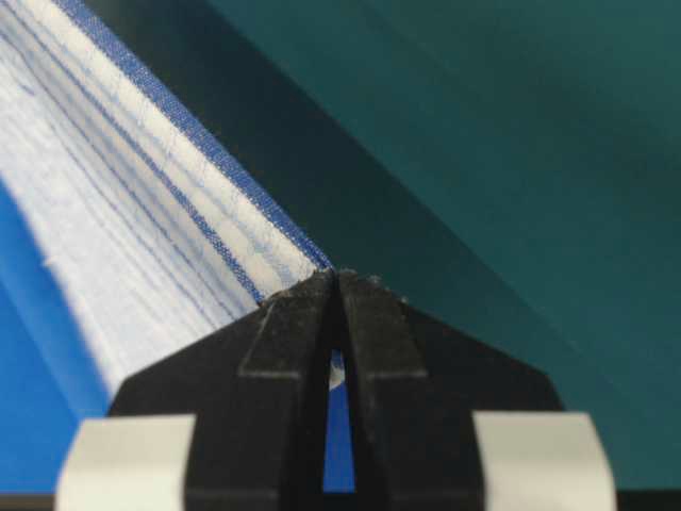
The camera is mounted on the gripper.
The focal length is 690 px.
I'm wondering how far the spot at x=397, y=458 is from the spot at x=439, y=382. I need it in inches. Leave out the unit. 0.5
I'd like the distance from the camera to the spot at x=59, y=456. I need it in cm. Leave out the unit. 38.8
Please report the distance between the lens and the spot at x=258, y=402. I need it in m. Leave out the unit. 0.081
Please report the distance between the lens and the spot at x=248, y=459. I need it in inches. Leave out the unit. 3.0
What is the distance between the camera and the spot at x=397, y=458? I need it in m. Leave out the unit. 0.077
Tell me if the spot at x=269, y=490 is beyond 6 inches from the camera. no
